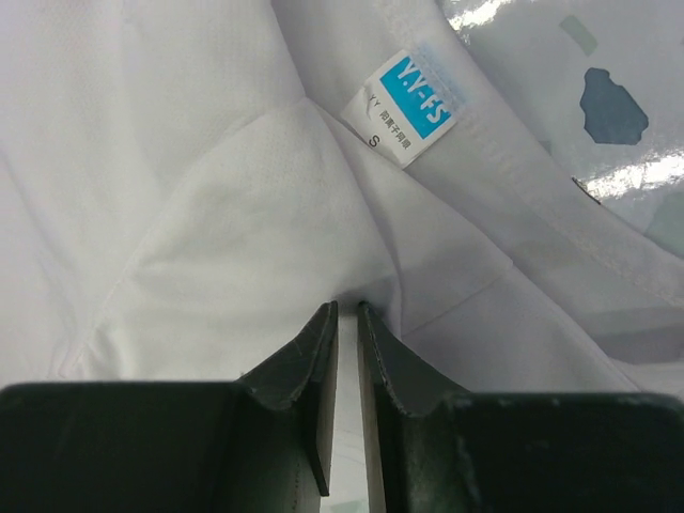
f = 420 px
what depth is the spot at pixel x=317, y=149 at about 5.2 in
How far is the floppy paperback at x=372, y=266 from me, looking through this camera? I don't see any floppy paperback in this image.
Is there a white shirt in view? yes
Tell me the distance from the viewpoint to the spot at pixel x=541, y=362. about 5.6 in
